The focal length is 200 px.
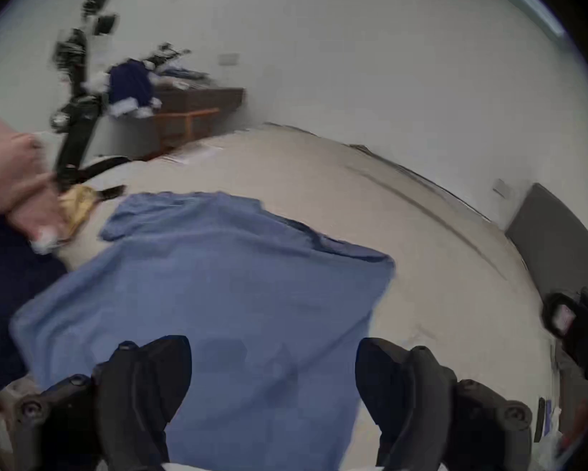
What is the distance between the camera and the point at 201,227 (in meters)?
0.373

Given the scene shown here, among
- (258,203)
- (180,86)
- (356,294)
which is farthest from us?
(180,86)

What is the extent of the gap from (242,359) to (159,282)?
17.3 centimetres

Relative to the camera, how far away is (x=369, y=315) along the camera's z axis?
30.8 cm

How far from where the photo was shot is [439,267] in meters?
0.451

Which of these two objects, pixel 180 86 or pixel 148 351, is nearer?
pixel 148 351

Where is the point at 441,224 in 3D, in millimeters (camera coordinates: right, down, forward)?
(567, -49, 656)

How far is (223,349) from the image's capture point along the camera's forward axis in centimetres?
22.0

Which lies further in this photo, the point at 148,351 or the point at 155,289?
the point at 155,289

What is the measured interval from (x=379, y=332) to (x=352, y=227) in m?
0.268

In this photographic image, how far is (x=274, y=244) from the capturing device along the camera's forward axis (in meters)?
0.384

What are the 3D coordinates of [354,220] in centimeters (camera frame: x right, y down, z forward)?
(15.8, -3.9, 51.6)

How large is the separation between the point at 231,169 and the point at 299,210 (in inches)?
11.01

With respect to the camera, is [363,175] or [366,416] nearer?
[366,416]

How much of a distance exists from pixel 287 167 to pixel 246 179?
0.187 meters

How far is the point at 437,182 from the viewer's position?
3.844 feet

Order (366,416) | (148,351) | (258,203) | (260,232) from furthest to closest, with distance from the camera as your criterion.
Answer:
(258,203) > (260,232) > (366,416) > (148,351)

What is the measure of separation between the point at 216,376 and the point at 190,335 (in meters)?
0.066

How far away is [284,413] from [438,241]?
634 millimetres

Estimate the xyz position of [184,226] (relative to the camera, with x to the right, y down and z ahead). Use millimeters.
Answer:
(-216, -21, 364)

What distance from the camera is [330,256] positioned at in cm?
39.4

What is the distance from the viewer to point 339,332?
0.906 feet

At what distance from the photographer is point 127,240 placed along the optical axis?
28.9 cm
